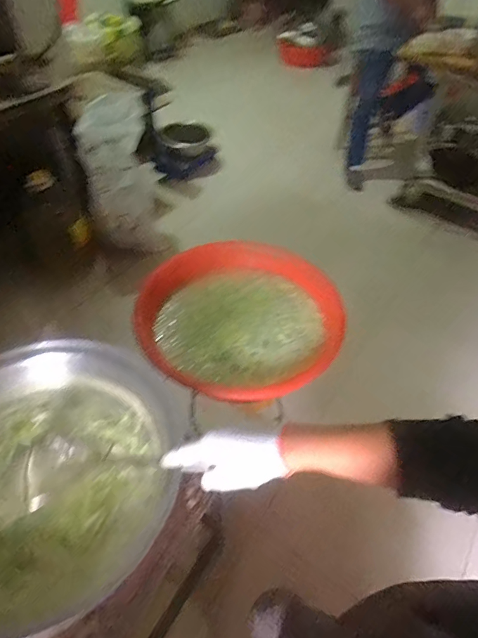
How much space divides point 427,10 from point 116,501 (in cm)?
222.0

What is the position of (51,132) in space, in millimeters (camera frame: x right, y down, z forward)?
(-830, -825, 1832)

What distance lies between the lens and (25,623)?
55.0cm

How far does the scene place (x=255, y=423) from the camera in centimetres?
158.5

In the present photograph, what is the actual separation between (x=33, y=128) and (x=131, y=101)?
0.439 meters

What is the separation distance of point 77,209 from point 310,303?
4.476 feet

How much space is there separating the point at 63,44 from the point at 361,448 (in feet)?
7.749

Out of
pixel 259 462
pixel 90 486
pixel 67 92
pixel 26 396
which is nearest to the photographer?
pixel 259 462

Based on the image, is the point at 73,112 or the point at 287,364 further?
the point at 73,112

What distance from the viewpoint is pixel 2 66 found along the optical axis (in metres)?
1.851

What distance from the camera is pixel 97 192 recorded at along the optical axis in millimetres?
2038

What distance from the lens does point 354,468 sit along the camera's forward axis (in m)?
0.451

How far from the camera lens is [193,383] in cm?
99.3

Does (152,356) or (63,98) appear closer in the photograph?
(152,356)

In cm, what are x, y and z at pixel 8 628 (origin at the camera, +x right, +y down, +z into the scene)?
(-30.2, 40.6, 54.4)

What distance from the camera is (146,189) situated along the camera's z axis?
2176 millimetres

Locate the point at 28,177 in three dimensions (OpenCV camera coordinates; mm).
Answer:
(-942, -631, 1854)

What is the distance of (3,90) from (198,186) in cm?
120.4

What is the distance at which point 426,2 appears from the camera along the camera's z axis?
1.749m

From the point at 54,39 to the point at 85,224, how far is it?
2.846ft

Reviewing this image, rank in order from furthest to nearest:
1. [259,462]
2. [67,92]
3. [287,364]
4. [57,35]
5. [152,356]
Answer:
1. [57,35]
2. [67,92]
3. [287,364]
4. [152,356]
5. [259,462]

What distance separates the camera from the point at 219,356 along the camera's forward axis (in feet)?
3.701

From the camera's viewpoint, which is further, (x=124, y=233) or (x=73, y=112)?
(x=124, y=233)
